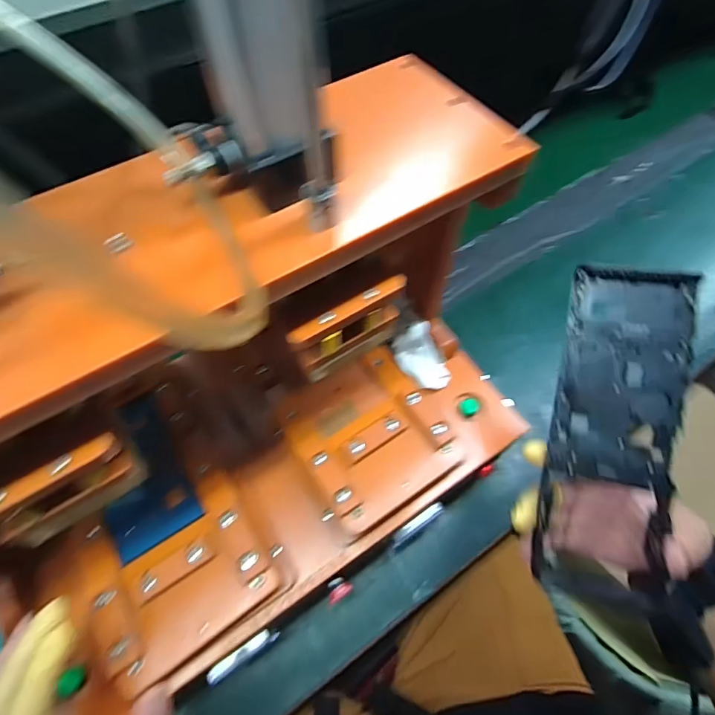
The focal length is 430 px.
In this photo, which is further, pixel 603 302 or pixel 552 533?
pixel 552 533

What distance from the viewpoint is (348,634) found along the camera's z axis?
17.24 inches

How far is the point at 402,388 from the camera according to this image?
1.284ft

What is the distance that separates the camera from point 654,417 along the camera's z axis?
294 millimetres

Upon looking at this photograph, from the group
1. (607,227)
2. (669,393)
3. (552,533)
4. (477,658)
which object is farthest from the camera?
(607,227)

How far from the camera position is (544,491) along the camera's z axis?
0.315 metres

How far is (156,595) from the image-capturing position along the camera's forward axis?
0.308 metres

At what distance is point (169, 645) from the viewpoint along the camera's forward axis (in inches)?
11.88

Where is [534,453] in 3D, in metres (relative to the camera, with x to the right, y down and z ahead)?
(0.131, 0.071, 0.320)

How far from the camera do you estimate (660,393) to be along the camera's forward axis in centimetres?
29.3

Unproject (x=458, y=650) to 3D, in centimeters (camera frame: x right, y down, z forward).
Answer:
(13.1, 38.1, 56.1)

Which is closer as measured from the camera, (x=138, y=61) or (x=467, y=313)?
(x=138, y=61)

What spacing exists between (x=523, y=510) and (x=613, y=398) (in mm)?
102

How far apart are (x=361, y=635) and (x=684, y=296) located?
417 millimetres

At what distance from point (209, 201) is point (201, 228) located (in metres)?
0.018

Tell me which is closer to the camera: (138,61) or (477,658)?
(138,61)

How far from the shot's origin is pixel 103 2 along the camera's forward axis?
219 mm

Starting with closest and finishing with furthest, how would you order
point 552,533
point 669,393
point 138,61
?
point 138,61, point 669,393, point 552,533

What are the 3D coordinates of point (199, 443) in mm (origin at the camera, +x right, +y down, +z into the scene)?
(-137, 75, 375)

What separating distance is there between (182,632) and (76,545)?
11.1 cm

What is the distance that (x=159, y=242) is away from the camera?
0.206m

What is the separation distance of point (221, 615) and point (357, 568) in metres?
0.183

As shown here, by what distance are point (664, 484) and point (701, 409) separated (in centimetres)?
80.5
